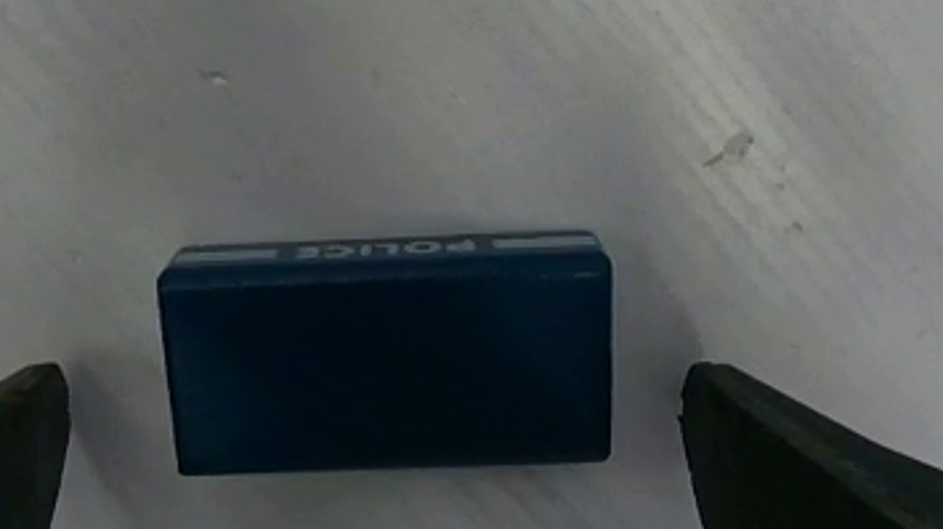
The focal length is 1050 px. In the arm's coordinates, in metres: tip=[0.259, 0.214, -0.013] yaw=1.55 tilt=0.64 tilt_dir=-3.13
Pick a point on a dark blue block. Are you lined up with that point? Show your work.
Dark blue block: pixel (389, 354)
Going straight down, the gripper lands at: (380, 363)
Offset right in the image ≈ 0.002 m
Offset up in the image ≈ 0.005 m
Image right, in the arm's axes = (cos(yaw), sin(yaw)) = (cos(1.55), sin(1.55)) = (0.021, 1.000)
Image up, in the arm's axes = (-sin(yaw), cos(yaw)) = (-1.000, 0.021)
Move = offset right × image right + offset up × image up = 0.002 × (0.021, 1.000) + 0.005 × (-1.000, 0.021) = (-0.005, 0.002) m
Goal = tip + move = (0.259, 0.214) + (-0.005, 0.002) = (0.254, 0.216) m
Distance to move = √((-0.005)² + 0.002²) = 0.005 m
Lined up (within 0.02 m)? 0.005 < 0.02, so yes
